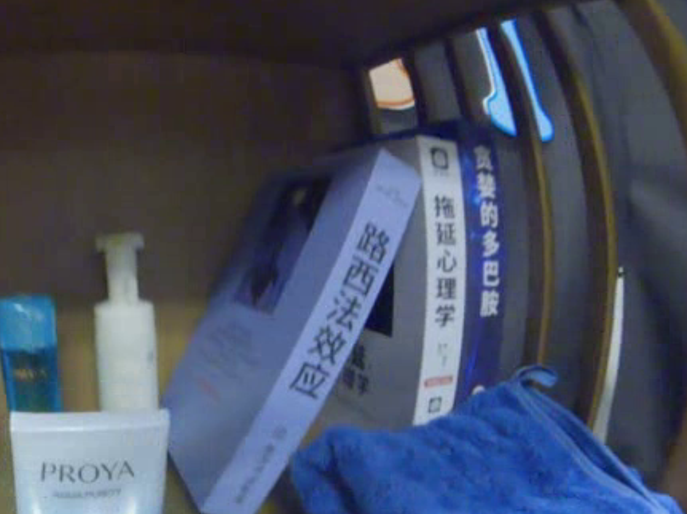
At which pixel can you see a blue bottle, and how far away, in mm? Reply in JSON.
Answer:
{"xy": [26, 354], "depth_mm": 265}

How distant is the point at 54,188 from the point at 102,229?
5.3 centimetres

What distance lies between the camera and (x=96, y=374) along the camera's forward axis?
1.167 feet

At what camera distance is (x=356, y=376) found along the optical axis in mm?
368

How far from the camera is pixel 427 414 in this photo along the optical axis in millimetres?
314

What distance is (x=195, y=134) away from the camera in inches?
16.02

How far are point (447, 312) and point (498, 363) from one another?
5.6 cm

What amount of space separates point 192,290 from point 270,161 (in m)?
0.14

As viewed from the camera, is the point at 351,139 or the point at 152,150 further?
the point at 351,139

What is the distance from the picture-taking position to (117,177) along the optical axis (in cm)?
37.4

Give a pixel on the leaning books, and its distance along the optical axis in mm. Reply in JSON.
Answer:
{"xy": [337, 325], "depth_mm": 269}

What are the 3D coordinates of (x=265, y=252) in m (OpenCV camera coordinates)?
(-0.053, -0.003, 0.357)

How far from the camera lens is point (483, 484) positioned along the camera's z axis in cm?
21.6

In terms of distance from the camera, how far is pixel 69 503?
0.10 meters

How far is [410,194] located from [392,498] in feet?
0.58

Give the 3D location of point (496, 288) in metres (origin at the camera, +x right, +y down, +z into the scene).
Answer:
(0.101, 0.017, 0.329)

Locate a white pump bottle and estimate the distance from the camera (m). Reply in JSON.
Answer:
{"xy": [123, 331], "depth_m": 0.318}

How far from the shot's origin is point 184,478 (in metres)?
0.27

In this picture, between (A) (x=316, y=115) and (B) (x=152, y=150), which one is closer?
(B) (x=152, y=150)

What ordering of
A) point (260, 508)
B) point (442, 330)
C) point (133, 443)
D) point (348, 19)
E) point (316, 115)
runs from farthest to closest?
point (316, 115) → point (348, 19) → point (442, 330) → point (260, 508) → point (133, 443)
